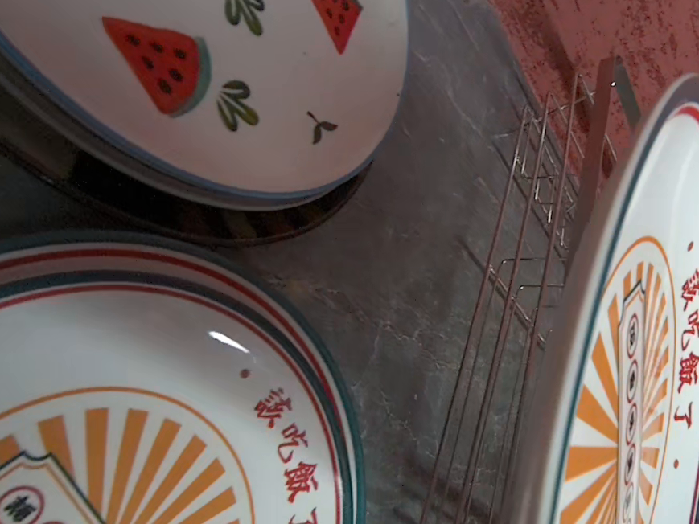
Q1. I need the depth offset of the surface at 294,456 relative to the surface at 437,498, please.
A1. -103 millimeters

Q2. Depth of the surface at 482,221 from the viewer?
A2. 436 millimeters

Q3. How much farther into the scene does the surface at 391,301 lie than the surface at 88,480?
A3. 146 millimeters

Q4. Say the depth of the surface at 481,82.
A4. 463 millimeters

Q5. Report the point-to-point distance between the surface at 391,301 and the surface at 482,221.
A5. 136 millimeters

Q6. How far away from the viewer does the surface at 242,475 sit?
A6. 232 millimeters

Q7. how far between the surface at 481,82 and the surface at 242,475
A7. 357 millimeters

